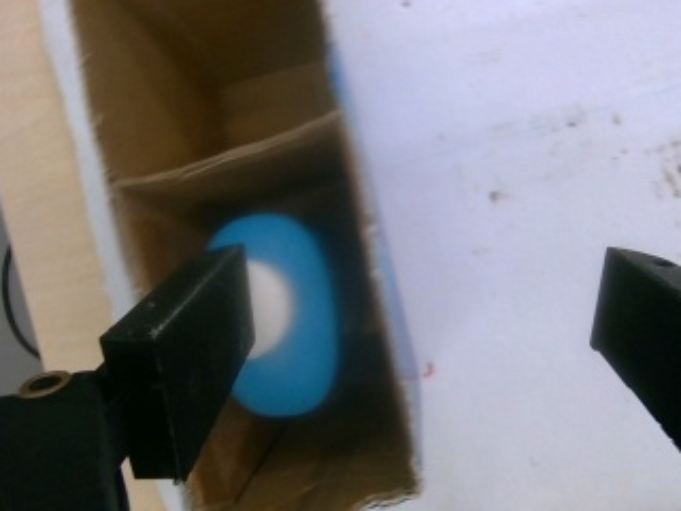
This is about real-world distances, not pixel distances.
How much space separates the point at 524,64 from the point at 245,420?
11.83 inches

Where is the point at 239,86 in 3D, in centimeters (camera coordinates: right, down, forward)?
(-7.4, -12.6, 34.9)

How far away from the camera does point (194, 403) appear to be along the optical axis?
8.1cm

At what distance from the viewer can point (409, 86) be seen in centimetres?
33.4

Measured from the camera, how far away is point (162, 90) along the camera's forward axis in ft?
0.836

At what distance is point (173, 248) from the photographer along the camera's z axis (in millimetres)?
221

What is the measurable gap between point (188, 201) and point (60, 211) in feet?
0.720

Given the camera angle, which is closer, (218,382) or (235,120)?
(218,382)

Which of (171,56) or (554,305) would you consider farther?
(554,305)

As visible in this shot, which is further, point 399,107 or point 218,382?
point 399,107

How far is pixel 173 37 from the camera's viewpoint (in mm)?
268

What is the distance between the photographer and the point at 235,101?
350 mm

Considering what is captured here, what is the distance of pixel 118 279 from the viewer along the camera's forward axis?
0.375m

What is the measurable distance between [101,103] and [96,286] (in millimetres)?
237

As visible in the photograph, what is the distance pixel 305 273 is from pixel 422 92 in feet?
0.705

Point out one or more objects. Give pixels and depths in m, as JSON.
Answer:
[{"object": "mat", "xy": [565, 128], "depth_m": 0.320}, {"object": "carton", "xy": [245, 118], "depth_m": 0.349}, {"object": "bottle", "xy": [292, 320], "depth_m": 0.170}]

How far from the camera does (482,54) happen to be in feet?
1.073

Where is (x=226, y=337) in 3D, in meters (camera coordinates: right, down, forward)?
(-0.022, 0.016, 0.093)
